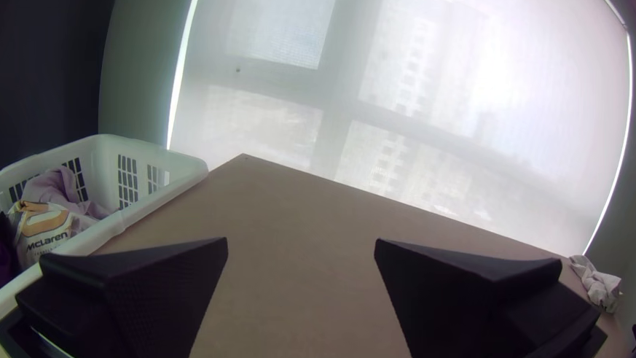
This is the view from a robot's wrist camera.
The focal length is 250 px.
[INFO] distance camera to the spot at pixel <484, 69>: 0.567 m
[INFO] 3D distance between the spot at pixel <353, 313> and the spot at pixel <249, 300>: 0.107 m
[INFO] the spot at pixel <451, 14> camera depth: 0.537 m
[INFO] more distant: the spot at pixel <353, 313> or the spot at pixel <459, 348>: the spot at pixel <353, 313>
